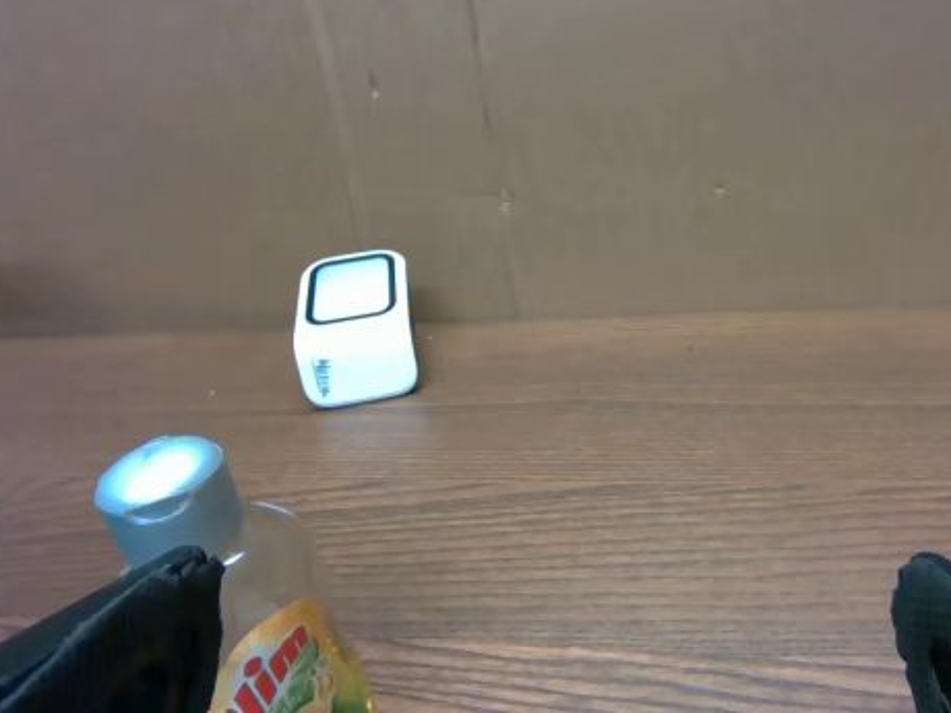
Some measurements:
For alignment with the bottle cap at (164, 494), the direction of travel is left.
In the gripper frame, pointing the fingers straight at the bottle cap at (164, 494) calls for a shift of 4.4 in left and 1.7 in down.
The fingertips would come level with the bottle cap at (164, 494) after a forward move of 2.9 in.
